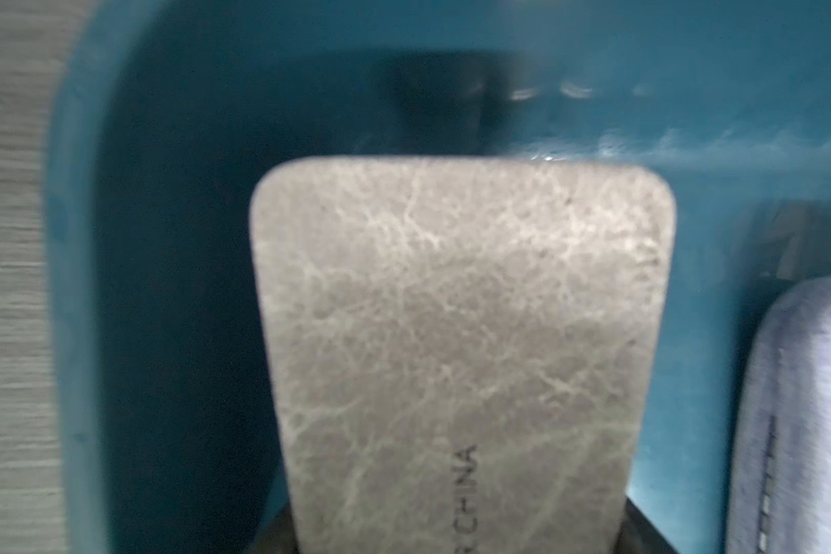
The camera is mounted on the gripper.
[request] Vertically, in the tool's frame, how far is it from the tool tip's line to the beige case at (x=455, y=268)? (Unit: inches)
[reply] 2.6 inches up
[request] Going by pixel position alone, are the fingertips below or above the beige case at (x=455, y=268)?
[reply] below
